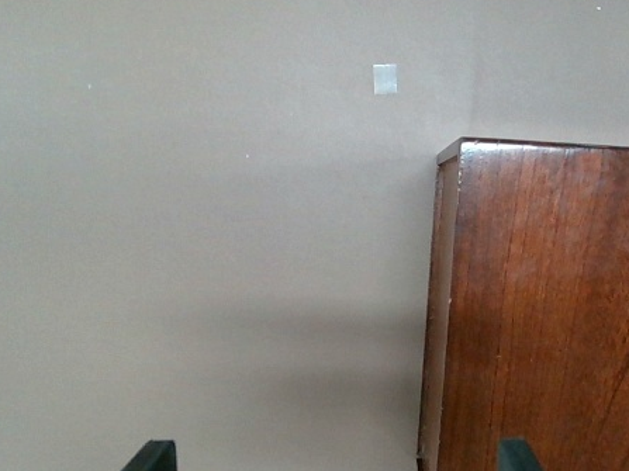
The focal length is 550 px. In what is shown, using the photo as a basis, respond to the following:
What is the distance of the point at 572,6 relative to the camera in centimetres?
53.8

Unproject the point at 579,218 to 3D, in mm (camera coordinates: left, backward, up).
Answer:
(-181, -356, 12)

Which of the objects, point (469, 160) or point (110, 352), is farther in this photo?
point (110, 352)

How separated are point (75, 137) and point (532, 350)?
0.515 meters

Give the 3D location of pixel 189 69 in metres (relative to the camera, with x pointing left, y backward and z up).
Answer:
(0.130, -0.596, 0.174)

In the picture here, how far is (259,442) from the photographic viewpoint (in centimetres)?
62.0

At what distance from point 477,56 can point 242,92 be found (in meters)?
0.248

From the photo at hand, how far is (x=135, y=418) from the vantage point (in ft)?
2.091

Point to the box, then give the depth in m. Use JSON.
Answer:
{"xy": [621, 360], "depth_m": 0.360}

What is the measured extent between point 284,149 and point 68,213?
9.83 inches

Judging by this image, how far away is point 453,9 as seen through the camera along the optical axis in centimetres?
55.4

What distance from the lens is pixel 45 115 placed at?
0.621m

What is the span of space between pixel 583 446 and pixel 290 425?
0.335 metres

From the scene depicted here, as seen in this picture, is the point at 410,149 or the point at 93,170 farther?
the point at 93,170

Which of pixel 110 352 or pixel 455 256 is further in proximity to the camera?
pixel 110 352

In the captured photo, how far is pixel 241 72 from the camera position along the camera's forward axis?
589mm

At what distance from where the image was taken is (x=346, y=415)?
60.4 centimetres

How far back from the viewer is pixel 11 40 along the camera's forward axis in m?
0.618
